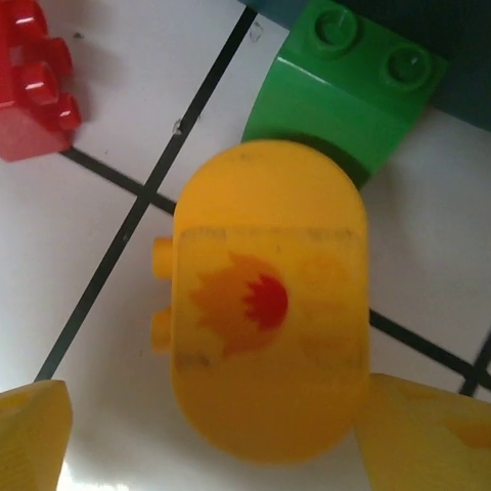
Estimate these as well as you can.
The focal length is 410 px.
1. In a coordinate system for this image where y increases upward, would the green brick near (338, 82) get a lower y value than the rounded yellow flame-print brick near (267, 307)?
No
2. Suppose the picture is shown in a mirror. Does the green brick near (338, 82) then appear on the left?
Yes
